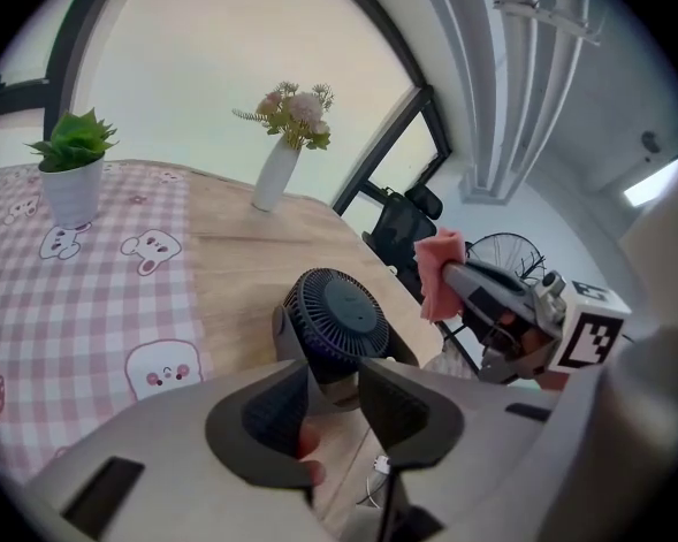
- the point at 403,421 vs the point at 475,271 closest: point at 403,421
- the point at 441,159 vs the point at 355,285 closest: point at 355,285
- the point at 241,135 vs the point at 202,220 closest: point at 202,220
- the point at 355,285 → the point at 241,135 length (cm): 94
